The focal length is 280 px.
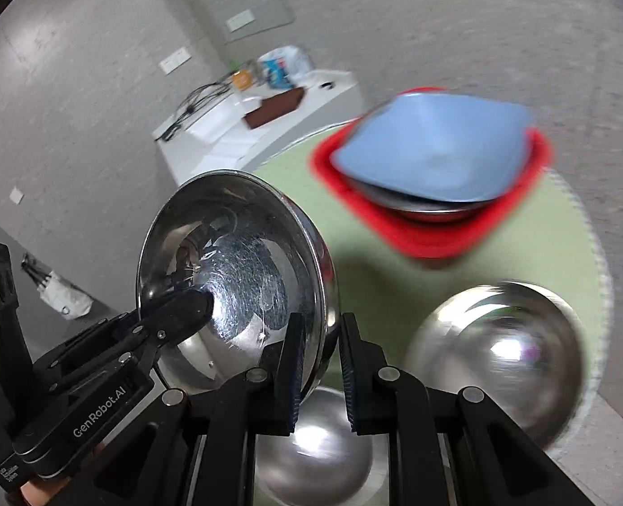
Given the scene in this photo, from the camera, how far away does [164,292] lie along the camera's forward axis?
164 millimetres

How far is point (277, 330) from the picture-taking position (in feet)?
0.495

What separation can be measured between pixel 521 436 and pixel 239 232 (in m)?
0.153

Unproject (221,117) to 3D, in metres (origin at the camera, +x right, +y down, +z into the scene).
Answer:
(-0.393, -0.586, 1.054)

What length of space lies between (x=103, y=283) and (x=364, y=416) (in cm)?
219.0

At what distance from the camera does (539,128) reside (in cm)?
35.7

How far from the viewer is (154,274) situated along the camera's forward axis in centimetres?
16.3

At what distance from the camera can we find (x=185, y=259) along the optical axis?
0.162 metres

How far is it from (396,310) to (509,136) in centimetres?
20.6

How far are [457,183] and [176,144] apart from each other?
1213mm

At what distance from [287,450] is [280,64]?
3.263 ft

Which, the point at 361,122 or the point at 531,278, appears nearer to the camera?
the point at 531,278

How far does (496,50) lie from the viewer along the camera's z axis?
310 millimetres

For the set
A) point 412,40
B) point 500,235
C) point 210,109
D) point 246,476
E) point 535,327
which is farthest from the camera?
point 210,109

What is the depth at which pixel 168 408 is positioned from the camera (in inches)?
2.29

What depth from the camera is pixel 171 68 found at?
118.6 centimetres

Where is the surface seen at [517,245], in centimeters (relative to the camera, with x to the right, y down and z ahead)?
(21.5, -0.8, 23.2)

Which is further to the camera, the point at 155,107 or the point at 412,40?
the point at 155,107

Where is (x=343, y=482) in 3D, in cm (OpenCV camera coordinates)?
(2.6, 20.2, 18.0)

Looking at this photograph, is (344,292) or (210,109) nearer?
(344,292)

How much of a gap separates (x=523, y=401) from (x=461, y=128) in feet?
0.914

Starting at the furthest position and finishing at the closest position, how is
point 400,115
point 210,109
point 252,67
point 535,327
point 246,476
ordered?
point 210,109 > point 252,67 > point 400,115 > point 535,327 > point 246,476

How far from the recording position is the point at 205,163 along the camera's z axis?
787 mm
